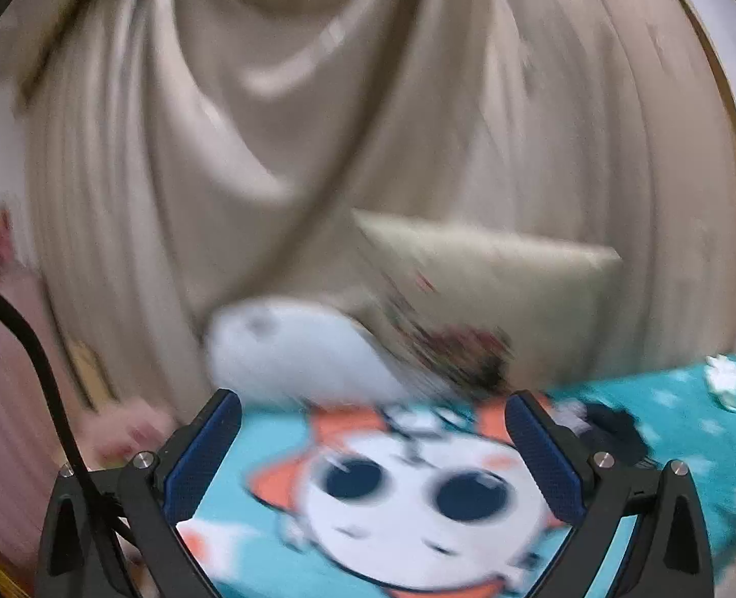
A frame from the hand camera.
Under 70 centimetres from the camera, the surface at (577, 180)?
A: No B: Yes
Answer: B
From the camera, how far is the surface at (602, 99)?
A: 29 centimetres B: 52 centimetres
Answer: A
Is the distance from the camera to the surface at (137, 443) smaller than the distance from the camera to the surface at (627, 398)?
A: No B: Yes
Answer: A
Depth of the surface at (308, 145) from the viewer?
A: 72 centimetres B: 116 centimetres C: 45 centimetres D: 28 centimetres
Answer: C
